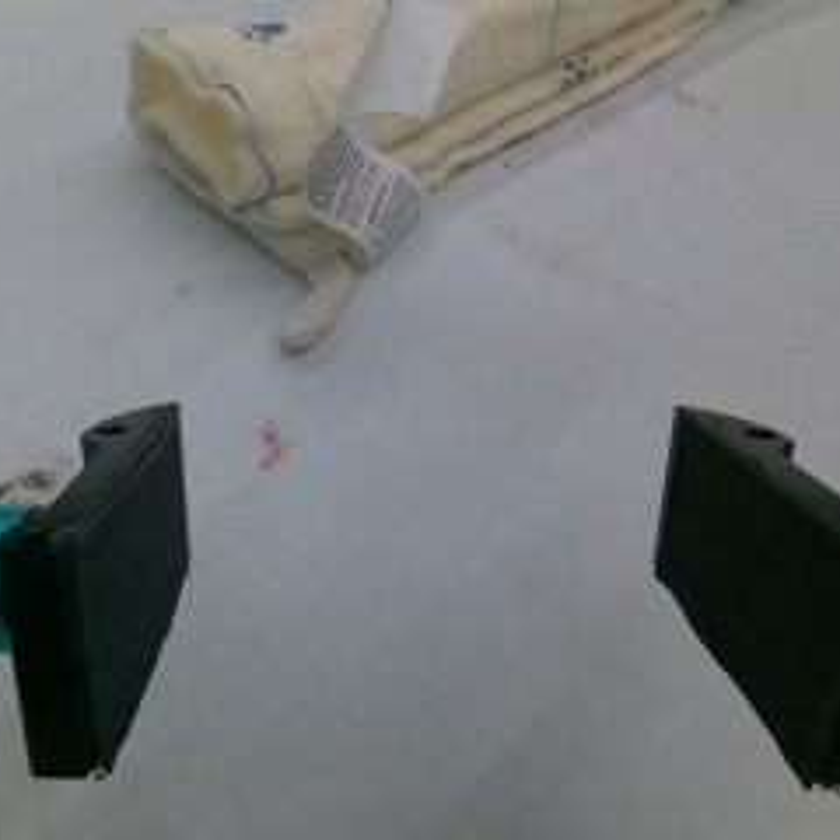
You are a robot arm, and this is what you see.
Prompt: narrower than 40 millimeters, the small white tag at (x=362, y=190)? Answer yes or no.
Response: Yes

Prompt: What distance separates the small white tag at (x=362, y=190) from the camera?
Response: 180 millimeters

